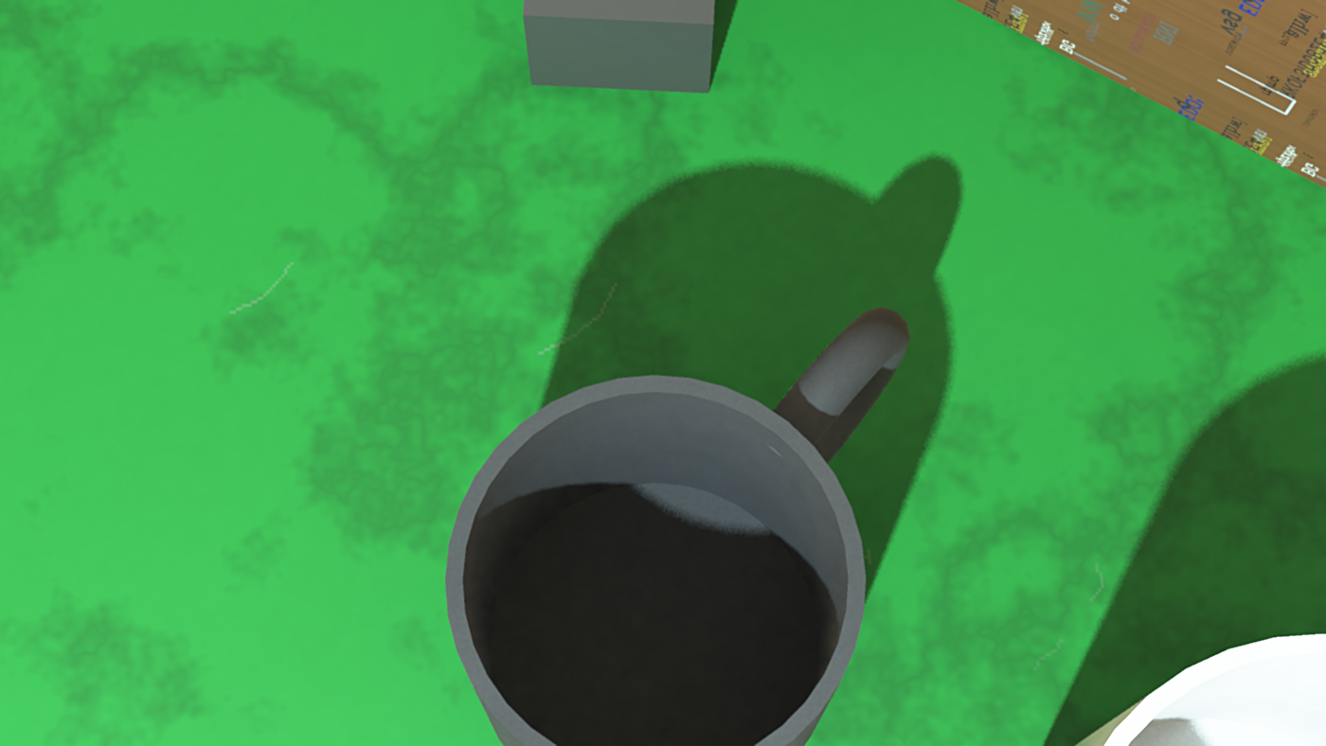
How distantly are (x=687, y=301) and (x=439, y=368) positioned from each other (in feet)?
0.175

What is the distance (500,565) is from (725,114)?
11.2cm

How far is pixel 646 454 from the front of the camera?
0.488m

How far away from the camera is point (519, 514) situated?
0.482 meters

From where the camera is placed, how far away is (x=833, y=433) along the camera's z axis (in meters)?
0.494

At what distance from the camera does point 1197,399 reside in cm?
52.2

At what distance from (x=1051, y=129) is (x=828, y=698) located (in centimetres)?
16.3

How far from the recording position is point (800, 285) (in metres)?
0.528

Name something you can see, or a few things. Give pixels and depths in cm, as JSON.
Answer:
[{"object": "mug", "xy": [670, 559], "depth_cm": 50.9}]

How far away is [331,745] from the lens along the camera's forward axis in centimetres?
50.3

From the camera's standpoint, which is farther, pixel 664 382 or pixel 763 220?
pixel 763 220

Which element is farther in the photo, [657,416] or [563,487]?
[563,487]

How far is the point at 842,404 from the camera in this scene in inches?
17.79

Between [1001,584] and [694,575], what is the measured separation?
0.062 meters

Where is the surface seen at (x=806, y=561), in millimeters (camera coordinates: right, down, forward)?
(28, 37, 494)

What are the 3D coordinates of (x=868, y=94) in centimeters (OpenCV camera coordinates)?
(4.4, -5.9, 53.9)

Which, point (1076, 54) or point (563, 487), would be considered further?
point (1076, 54)

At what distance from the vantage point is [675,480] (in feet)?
1.670
